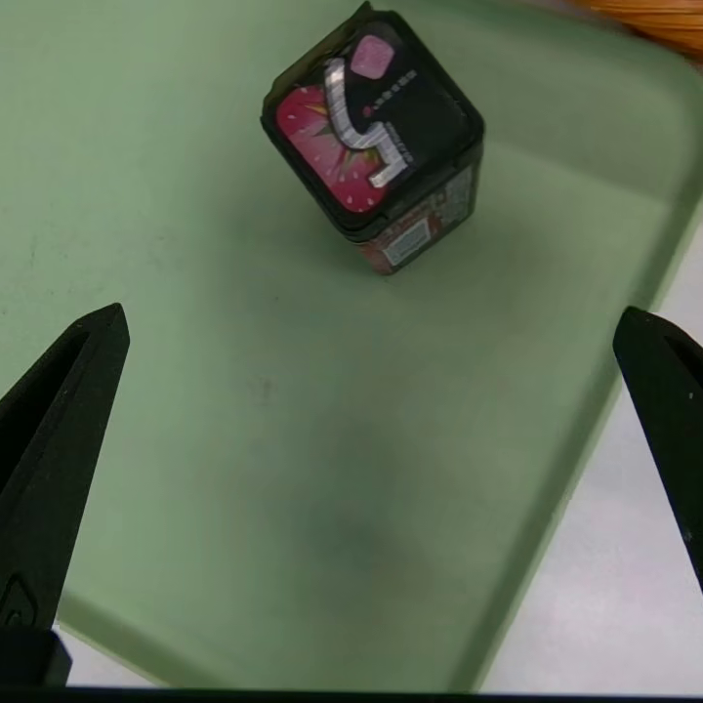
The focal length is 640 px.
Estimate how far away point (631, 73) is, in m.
0.210
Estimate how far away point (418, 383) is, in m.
0.224
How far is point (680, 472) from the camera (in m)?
0.096
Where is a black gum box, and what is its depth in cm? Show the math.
Pixel: (372, 123)
Endpoints: (312, 193), (453, 81)
Apparent size = √((453 − 312)² + (193 − 81)²) = 180 px
Physical size ≈ 4.1 cm
Depth = focal length × physical size ÷ apparent size = 640 × 4.1 ÷ 180 = 14.6 cm
